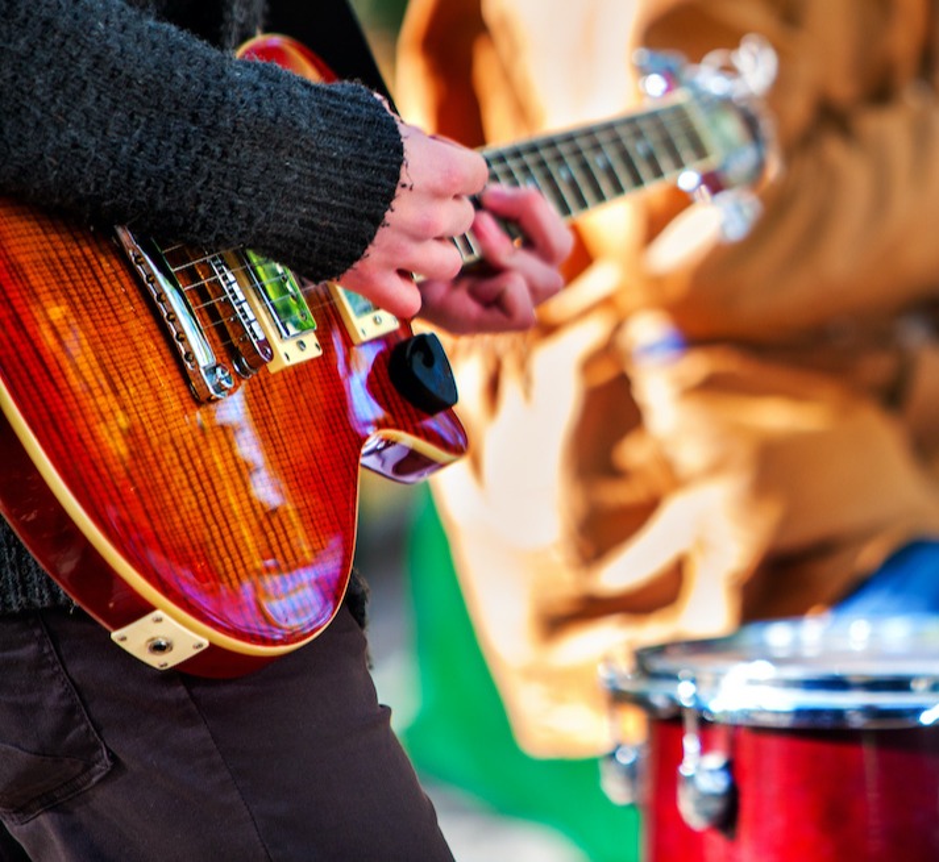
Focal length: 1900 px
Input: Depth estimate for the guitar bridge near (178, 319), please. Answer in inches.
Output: 35.2 in
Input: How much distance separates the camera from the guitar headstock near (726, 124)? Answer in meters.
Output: 1.390 m
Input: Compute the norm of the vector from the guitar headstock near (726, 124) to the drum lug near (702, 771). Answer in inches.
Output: 19.6 in
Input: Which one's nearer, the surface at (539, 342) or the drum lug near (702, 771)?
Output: the drum lug near (702, 771)
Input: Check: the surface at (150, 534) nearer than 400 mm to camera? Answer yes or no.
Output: no
